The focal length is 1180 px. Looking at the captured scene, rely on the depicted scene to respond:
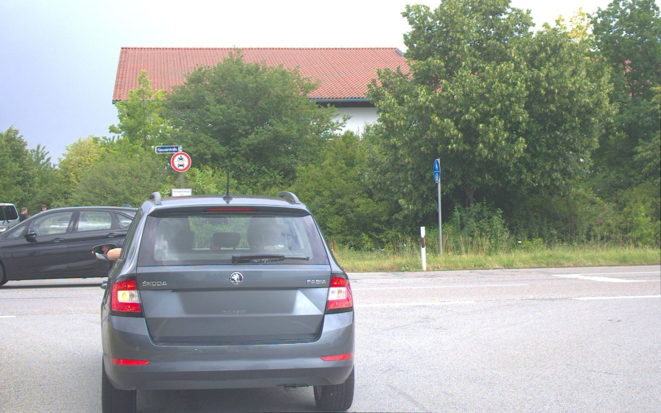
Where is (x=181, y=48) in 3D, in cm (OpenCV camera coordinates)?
(-793, -824, 6370)

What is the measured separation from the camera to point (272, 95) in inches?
1651

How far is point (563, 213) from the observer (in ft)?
133

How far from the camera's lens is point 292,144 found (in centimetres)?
4147

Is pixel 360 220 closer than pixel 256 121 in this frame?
Yes

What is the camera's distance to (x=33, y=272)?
73.5ft

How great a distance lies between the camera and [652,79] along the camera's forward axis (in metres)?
43.3

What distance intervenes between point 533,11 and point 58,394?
30781 mm

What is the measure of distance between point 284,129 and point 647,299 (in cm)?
2575

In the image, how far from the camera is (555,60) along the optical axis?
35.2 m

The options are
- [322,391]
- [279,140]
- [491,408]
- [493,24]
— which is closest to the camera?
[322,391]

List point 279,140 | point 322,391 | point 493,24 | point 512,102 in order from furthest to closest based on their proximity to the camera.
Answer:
point 279,140
point 493,24
point 512,102
point 322,391

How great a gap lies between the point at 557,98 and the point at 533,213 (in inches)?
220

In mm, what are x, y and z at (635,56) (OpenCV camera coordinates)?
(11313, -5319, 43434)

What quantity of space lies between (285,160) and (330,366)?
34666 millimetres

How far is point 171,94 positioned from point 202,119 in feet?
15.2

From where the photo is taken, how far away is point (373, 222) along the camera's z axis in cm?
3758

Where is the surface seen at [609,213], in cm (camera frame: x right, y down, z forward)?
(946, 37, 3960)

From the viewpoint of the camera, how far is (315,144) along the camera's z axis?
42989 mm

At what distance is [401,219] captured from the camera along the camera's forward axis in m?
37.1

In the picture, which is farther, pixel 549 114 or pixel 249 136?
pixel 249 136

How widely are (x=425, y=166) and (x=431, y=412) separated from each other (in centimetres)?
2751
